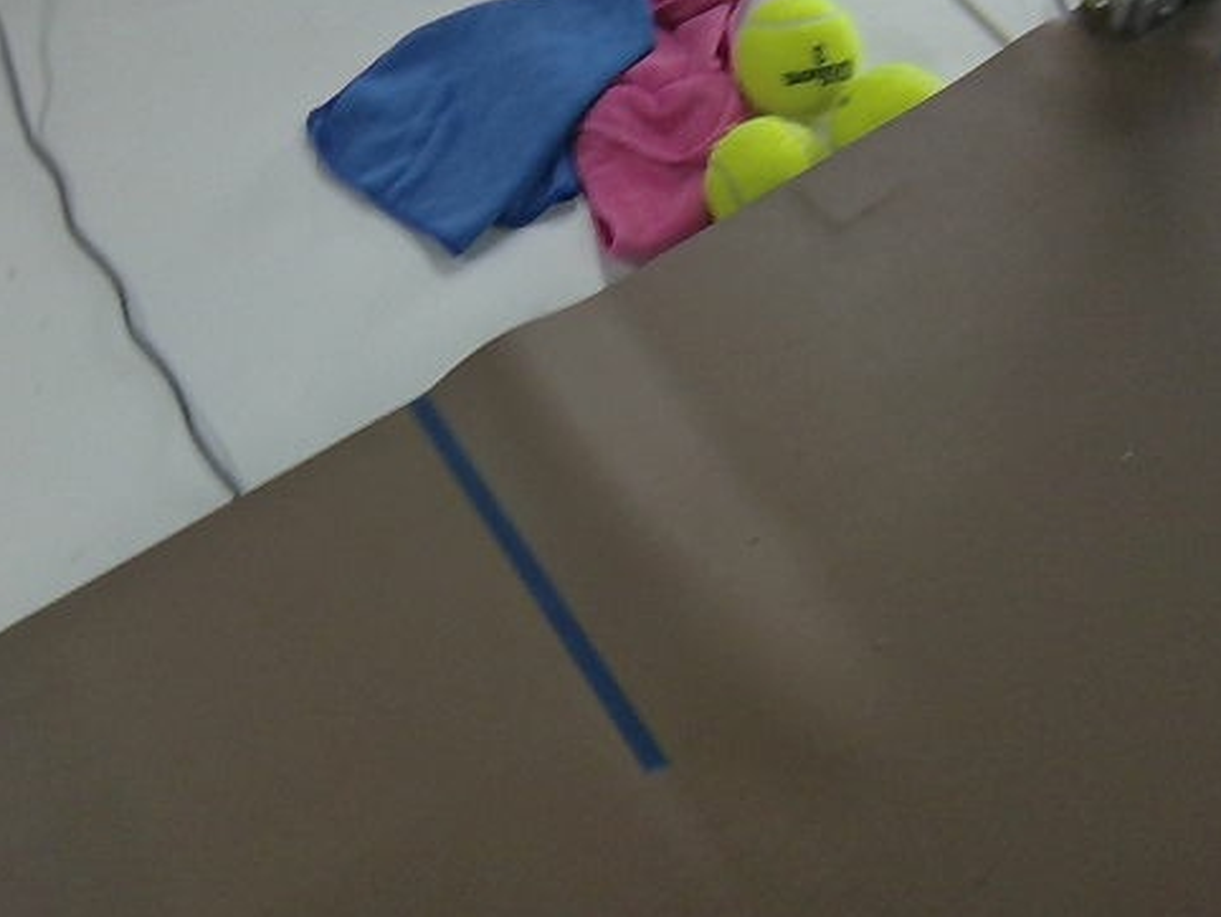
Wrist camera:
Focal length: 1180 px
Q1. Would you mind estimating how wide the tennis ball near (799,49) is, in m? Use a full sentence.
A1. To grasp the tennis ball near (799,49), the gripper must open about 0.070 m.

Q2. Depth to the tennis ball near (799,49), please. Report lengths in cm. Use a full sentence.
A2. From where the picture was taken, the tennis ball near (799,49) is about 66.1 cm away.

